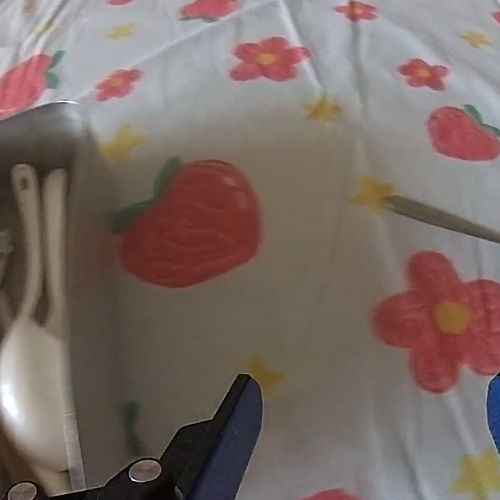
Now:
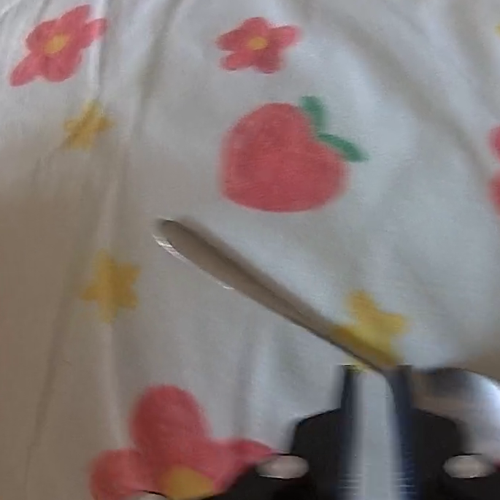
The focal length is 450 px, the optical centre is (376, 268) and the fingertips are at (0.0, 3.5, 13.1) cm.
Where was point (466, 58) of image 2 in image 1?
out of view
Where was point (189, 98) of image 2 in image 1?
[394, 99]
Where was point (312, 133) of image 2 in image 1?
[476, 123]
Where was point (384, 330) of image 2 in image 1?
out of view
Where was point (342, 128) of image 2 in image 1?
[490, 121]
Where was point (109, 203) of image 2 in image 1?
[359, 151]
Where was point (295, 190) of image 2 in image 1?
[476, 149]
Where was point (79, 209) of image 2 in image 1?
[340, 152]
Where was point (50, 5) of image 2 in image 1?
[243, 33]
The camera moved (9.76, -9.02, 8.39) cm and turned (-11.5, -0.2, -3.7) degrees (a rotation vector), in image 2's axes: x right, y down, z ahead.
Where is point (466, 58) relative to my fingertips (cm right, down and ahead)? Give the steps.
In image 1: out of view, so can't triangulate
Estimated depth: about 19.0 cm
Right of the camera: about 4.2 cm
Down from the camera: about -9.7 cm
From the fingertips = (right, down, depth) - fingertips = (4.2, -9.7, 19.0) - (0.0, 3.5, 13.1) = (4.2, -13.2, 5.9) cm
Would the fingertips close on that exact spot? no
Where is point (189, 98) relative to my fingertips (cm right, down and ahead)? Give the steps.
In image 1: (394, 99)
Lens distortion: too large to triangulate
Estimated depth: about 16.4 cm
Right of the camera: about -7.7 cm
Down from the camera: about -7.0 cm
From the fingertips = (right, down, depth) - fingertips = (-7.7, -7.0, 16.4) - (0.0, 3.5, 13.1) = (-7.7, -10.5, 3.3) cm
Would the fingertips close on that exact spot? no
